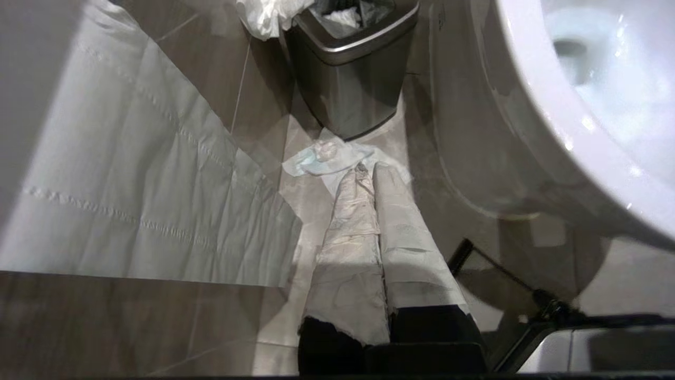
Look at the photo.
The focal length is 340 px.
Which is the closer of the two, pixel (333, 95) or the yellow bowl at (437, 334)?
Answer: no yellow bowl in view
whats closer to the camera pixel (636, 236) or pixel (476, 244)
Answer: pixel (636, 236)
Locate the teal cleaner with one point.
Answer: not in the image
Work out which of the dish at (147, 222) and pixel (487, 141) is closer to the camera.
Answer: not in the image
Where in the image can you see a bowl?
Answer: (548, 121)
